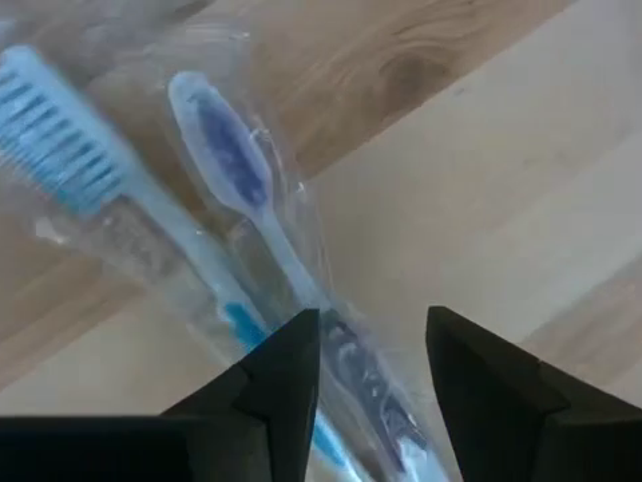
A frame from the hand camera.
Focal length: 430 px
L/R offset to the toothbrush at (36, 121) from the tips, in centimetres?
From here, 6.9 centimetres to the left.
